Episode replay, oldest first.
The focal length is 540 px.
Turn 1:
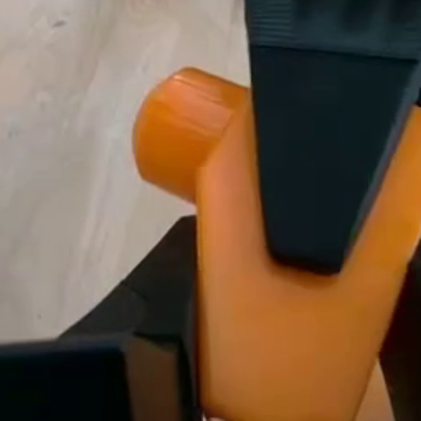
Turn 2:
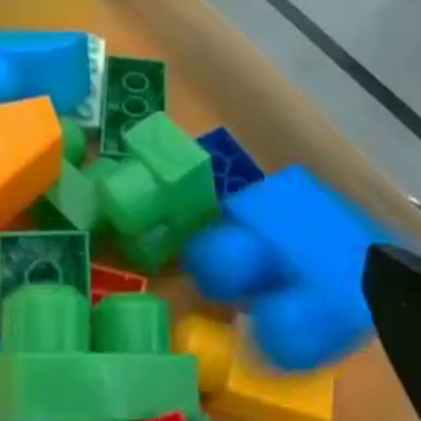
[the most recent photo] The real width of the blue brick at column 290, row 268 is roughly 6.7 centimeters.
